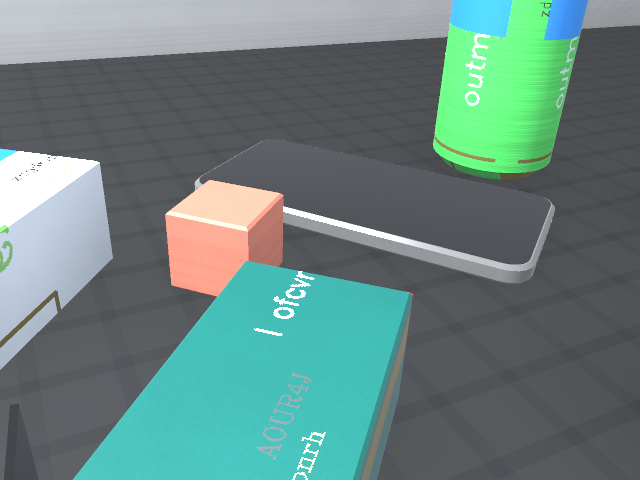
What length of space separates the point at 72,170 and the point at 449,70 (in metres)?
0.184

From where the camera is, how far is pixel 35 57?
0.492 meters

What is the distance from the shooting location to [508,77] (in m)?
0.281

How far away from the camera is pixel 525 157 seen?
0.300m

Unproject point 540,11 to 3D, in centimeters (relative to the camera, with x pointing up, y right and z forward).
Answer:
(9.8, 9.4, 26.6)

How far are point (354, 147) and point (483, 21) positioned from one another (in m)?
0.096

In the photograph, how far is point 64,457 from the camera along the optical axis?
0.149 meters

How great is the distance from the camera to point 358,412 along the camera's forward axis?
118 mm

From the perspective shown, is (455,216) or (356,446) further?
(455,216)

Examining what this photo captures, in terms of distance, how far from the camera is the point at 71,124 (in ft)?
1.161

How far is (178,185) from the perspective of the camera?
28.8 centimetres

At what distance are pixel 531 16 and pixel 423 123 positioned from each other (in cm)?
12.1

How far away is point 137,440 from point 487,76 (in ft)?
0.764

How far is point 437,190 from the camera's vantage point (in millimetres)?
275

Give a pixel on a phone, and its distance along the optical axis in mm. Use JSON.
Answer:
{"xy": [398, 208], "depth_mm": 258}

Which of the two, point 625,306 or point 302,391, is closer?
point 302,391

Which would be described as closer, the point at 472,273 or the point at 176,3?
the point at 472,273

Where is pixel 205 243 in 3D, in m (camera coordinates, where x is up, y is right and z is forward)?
(-0.001, -0.037, 0.201)
